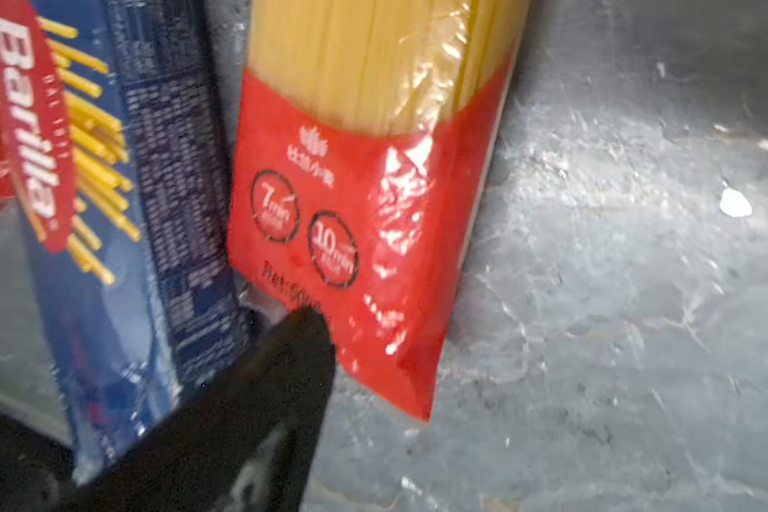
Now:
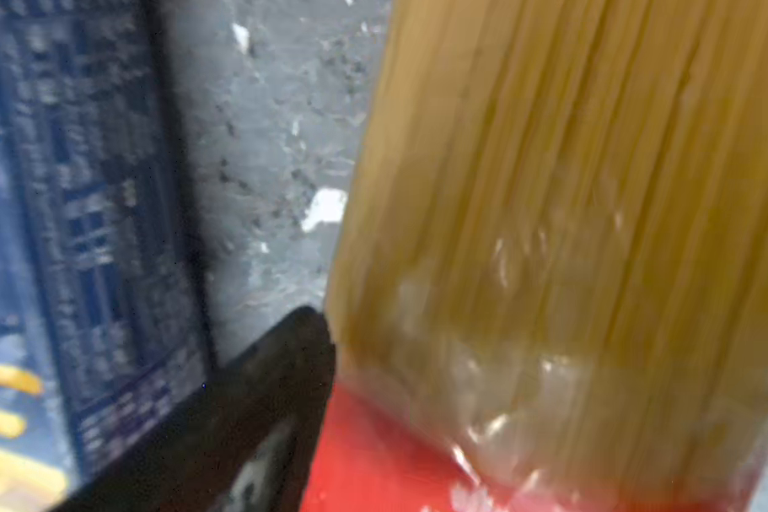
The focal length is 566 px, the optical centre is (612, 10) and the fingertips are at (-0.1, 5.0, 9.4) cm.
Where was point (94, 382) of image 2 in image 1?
[134, 72]
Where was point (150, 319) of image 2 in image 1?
[169, 49]
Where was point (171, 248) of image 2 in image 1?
[185, 16]
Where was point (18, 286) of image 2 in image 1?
[93, 8]
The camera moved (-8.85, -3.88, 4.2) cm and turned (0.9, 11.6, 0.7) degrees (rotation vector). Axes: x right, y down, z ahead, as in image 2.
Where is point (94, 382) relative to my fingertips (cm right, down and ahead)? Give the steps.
Same point in image 1: (134, 72)
Lens distortion: small
With the camera's turn undone = (134, 72) rotated by (-0.9, -11.6, -0.7) degrees = (-107, 105)
Disparity in y = 105 - 382 = -277 px
Pixels from centre = 105 - 10 = 95 px
Depth = (focal length * move down - pixels from centre * move ahead) / disparity = (566 * (-3.88) - 95 * 4.2) / (-277) = (-2196.08 - 399) / (-277) = -2595.08 / (-277) = 9.4 cm
Right of the camera: about -8.6 cm
Down from the camera: about 5.8 cm
From the fingertips = (right, down, depth) - fingertips = (-8.6, 5.8, 9.4) - (-0.1, 5.0, 9.4) = (-8.5, 0.8, 0.0) cm
Between the fingers? no
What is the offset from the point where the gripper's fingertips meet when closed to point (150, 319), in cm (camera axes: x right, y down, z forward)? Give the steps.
Same point in image 1: (169, 49)
Lens distortion: small
With the camera's turn undone = (169, 49) rotated by (-0.9, -11.6, -0.7) degrees = (-54, 75)
Disparity in y = 75 - 319 = -244 px
Pixels from centre = 75 - 10 = 65 px
Depth = (focal length * move down - pixels from centre * move ahead) / disparity = (566 * (-3.88) - 65 * 4.2) / (-244) = (-2196.08 - 273) / (-244) = -2469.08 / (-244) = 10.1 cm
Right of the camera: about -8.2 cm
Down from the camera: about 5.2 cm
From the fingertips = (right, down, depth) - fingertips = (-8.2, 5.2, 10.1) - (-0.1, 5.0, 9.4) = (-8.1, 0.2, 0.7) cm
Between the fingers? no
